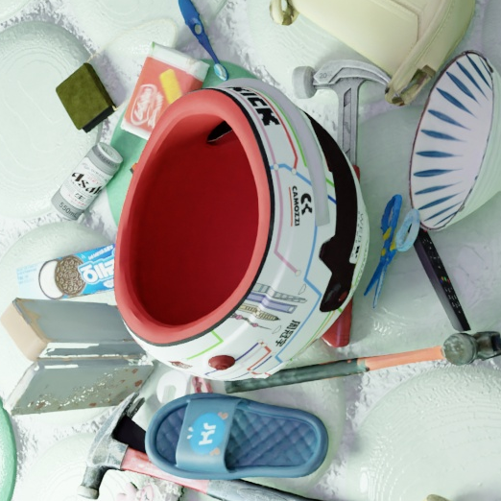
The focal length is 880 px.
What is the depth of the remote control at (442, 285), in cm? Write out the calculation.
Edges: (417, 232), (464, 331)
Actual span across the view ~ 11.5 cm
Apparent span = sqrt((464 - 417)**2 + (331 - 232)**2) = 110 px
Depth = focal length * actual span / apparent span = 880 * 11.5 / 110 = 92.0 cm
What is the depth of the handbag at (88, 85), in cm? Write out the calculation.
Edges: (69, 117), (172, 20)
Actual span across the view ~ 18.2 cm
Apparent span = sqrt((172 - 69)**2 + (117 - 20)**2) = 141 px
Depth = focal length * actual span / apparent span = 880 * 18.2 / 141 = 113.6 cm
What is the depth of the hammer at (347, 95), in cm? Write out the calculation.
Edges: (316, 67), (349, 343)
Actual span across the view ~ 30.9 cm
Apparent span = sqrt((349 - 316)**2 + (343 - 67)**2) = 278 px
Depth = focal length * actual span / apparent span = 880 * 30.9 / 278 = 97.8 cm
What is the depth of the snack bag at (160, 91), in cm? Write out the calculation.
Edges: (180, 52), (145, 138)
Actual span across the view ~ 11.5 cm
Apparent span = sqrt((180 - 145)**2 + (138 - 52)**2) = 93 px
Depth = focal length * actual span / apparent span = 880 * 11.5 / 93 = 108.8 cm
